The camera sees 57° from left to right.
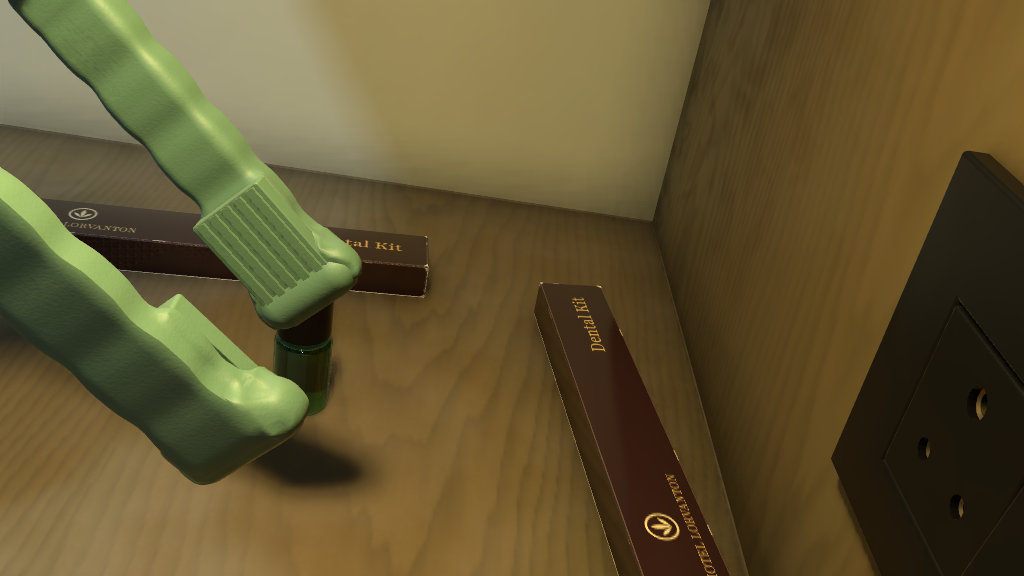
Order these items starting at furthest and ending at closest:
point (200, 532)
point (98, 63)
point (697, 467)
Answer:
1. point (697, 467)
2. point (200, 532)
3. point (98, 63)

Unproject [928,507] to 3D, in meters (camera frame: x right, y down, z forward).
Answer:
(0.093, 0.049, 0.214)

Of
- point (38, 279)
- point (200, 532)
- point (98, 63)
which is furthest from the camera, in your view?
point (200, 532)

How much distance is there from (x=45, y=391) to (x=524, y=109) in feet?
0.990

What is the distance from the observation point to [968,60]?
243mm

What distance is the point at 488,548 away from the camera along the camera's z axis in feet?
1.103

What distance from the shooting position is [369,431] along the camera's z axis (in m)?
0.380

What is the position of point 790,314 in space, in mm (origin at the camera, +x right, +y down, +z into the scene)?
(100, 9, 340)

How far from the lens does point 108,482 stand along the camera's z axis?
0.334m

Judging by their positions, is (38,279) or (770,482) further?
(770,482)

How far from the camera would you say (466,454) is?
1.237ft

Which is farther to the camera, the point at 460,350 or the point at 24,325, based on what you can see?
the point at 460,350

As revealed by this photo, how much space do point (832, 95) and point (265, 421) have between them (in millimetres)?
227

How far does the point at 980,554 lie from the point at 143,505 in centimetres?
26.1

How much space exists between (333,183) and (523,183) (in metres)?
0.114

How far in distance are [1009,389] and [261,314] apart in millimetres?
193

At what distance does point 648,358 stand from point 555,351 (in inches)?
2.09

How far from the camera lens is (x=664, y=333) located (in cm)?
48.0

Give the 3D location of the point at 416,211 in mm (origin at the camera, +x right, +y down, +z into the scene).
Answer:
(-55, -44, 552)

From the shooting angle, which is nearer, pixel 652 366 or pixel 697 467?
pixel 697 467

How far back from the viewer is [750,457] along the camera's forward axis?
1.182ft

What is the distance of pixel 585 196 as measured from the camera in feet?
1.914

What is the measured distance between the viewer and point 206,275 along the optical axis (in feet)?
1.492
